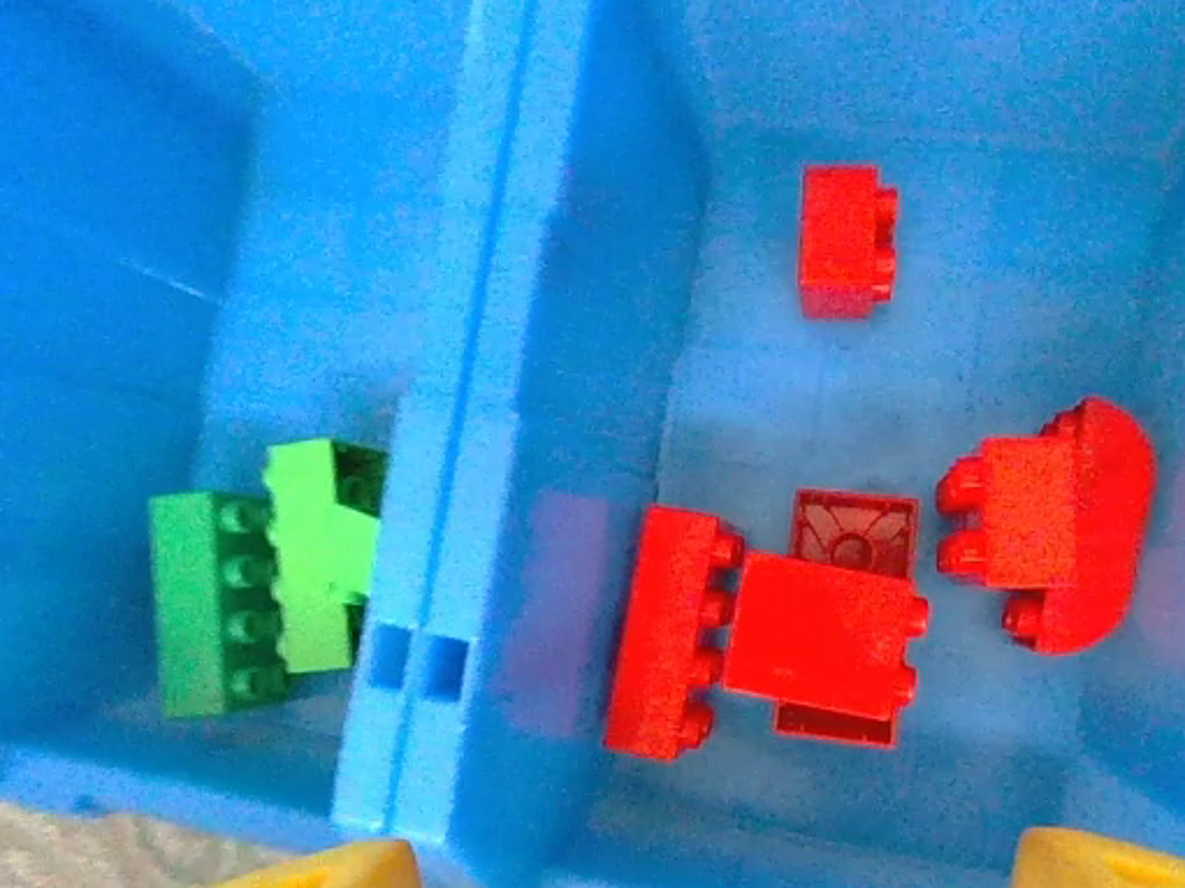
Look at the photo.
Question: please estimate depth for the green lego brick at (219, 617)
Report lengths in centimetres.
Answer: 25.2 centimetres

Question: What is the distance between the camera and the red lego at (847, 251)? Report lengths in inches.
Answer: 9.0 inches

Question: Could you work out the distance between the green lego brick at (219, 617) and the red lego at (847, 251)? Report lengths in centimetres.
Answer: 19.8 centimetres

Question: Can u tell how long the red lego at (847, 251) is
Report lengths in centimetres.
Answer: 3.9 centimetres

